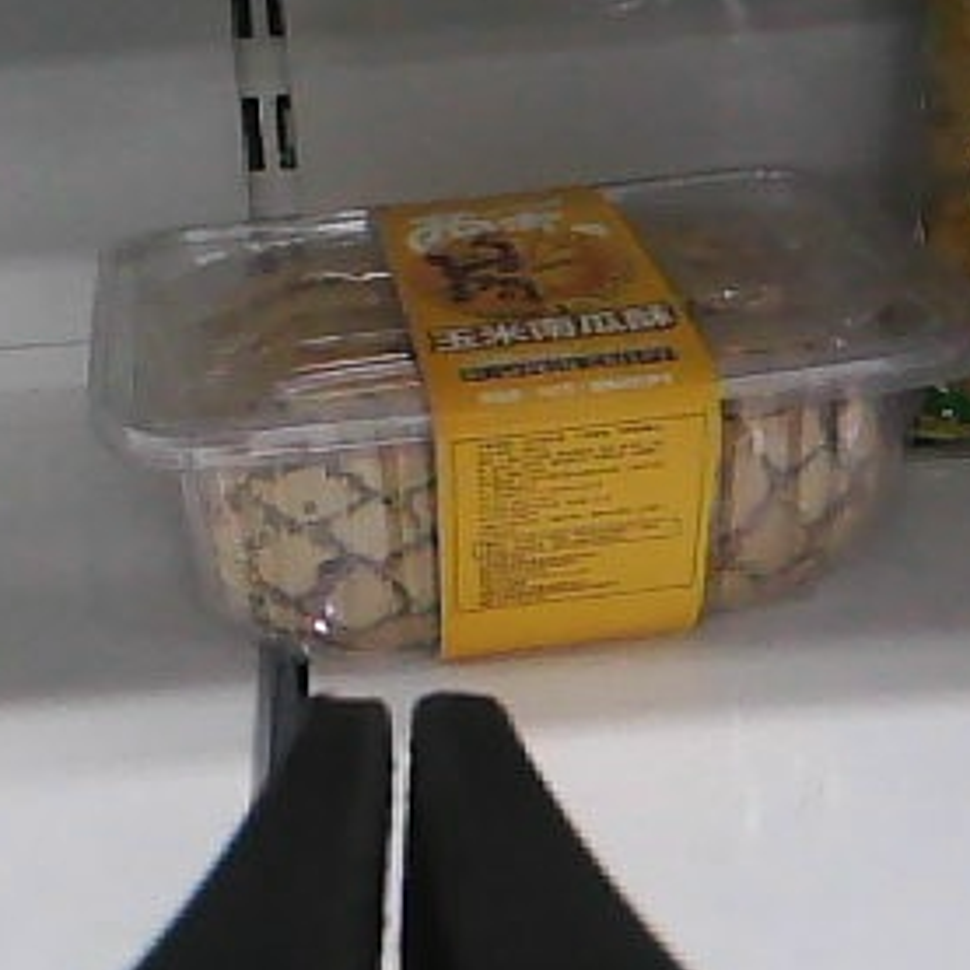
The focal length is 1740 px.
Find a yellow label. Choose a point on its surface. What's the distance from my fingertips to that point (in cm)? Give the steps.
Where the fingertips would meet: at (412, 821), depth ≈ 12.0 cm
Yellow label: at (569, 372), depth ≈ 47.1 cm
Forward = object depth − fingertip depth = 47.1 − 12.0 = 35.1 cm
Right of the fingertips ≈ 4.3 cm
Down from the fingertips ≈ -3.4 cm
Total distance = √(forward² + right² + down²) = √(35.1² + 4.3² + (-3.4)²) = 35.5 cm
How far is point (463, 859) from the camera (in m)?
0.093
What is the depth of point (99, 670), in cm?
48.7
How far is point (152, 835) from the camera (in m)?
0.428
